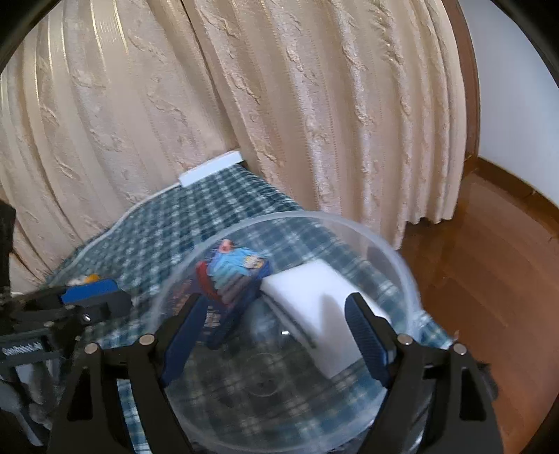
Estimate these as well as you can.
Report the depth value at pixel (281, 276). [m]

The camera is 0.164 metres from pixel (281, 276).

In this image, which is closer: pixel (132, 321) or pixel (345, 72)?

Closer: pixel (132, 321)

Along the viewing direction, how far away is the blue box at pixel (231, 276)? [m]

Maybe 0.188 metres.

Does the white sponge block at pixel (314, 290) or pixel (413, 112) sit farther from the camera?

I'd go with pixel (413, 112).

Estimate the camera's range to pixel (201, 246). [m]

0.231 metres from the camera.

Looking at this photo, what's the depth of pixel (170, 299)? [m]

Roughly 0.179 metres.

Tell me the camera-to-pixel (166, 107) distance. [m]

About 0.406 metres.

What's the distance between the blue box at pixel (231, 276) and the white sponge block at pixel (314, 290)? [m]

0.078 metres or so.

